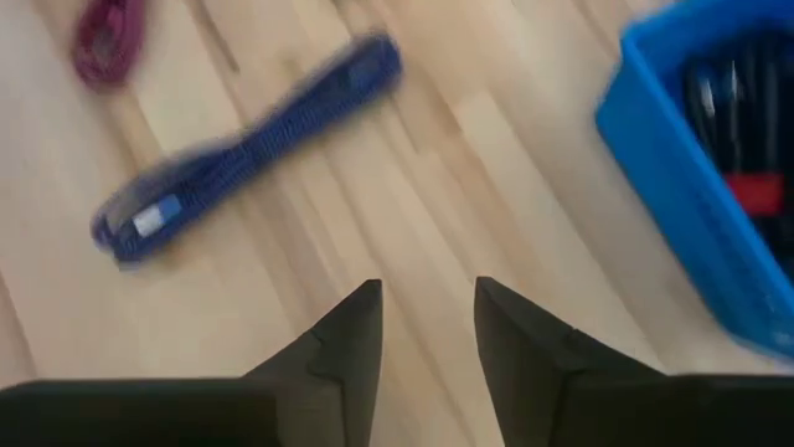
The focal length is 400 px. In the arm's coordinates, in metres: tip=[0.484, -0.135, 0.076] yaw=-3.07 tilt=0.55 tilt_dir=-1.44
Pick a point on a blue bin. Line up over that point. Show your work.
Blue bin: pixel (737, 275)
Spot straight below the gripper: (422, 297)
Offset right in the image ≈ 0.120 m
Offset up in the image ≈ 0.008 m
Image right, in the arm's axes = (cos(yaw), sin(yaw)) = (cos(-3.07), sin(-3.07)) = (-0.997, -0.072)
Image up, in the arm's axes = (-sin(yaw), cos(yaw)) = (0.072, -0.997)
Move = offset right · image right + offset up · image up = 0.120 · (-0.997, -0.072) + 0.008 · (0.072, -0.997) = (-0.119, -0.017) m
Target = tip + move = (0.484, -0.135) + (-0.119, -0.017) = (0.365, -0.152) m
Length of the move = √((-0.119)² + (-0.017)²) = 0.120 m
Lined up before the move (within 0.02 m)? 0.120 ≥ 0.02, so no
